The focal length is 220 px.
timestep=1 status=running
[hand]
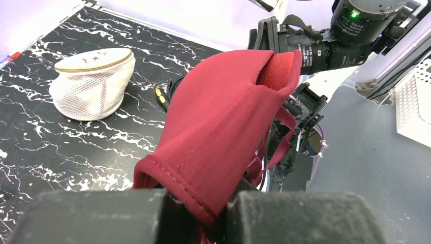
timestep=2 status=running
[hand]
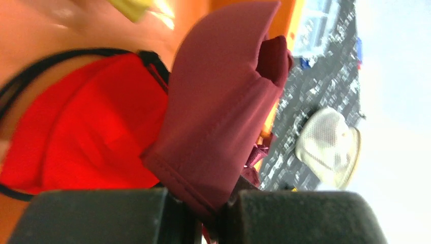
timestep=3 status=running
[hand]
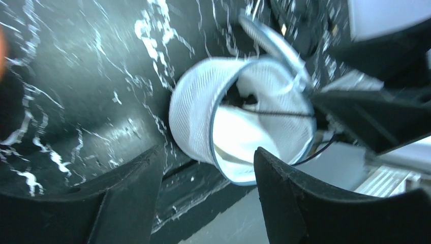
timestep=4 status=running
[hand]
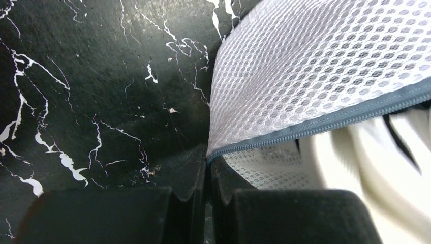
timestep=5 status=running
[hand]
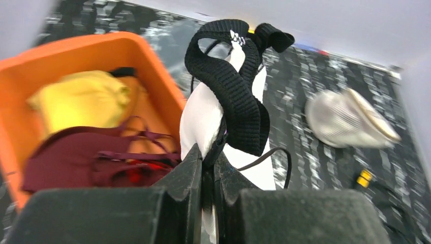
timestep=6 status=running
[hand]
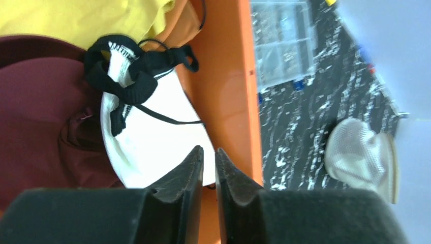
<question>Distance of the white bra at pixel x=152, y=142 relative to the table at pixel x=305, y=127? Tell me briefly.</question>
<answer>approx 37.9 cm</answer>
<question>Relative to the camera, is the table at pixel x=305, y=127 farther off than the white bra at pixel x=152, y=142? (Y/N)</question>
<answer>Y</answer>
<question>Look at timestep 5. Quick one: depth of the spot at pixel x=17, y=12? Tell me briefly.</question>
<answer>Roughly 45.2 cm from the viewpoint.</answer>
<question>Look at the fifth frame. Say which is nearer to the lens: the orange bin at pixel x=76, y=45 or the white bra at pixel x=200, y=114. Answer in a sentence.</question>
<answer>I'd say the white bra.</answer>
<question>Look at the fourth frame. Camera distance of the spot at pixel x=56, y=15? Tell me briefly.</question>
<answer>Around 15.2 cm.</answer>
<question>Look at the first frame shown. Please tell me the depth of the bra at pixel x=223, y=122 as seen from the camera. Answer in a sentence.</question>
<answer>It's about 8.1 cm away.</answer>
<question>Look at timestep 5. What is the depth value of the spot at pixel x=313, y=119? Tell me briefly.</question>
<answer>Looks like 58.9 cm.</answer>
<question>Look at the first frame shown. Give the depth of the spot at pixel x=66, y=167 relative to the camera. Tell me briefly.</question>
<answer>45.8 cm or so.</answer>
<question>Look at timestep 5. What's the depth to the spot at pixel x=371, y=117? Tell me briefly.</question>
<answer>Looks like 49.1 cm.</answer>
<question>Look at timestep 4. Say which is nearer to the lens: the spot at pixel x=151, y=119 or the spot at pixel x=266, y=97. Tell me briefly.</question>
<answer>Going with the spot at pixel x=266, y=97.</answer>
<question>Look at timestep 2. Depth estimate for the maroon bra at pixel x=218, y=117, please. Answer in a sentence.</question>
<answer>I'd estimate 7.0 cm.</answer>
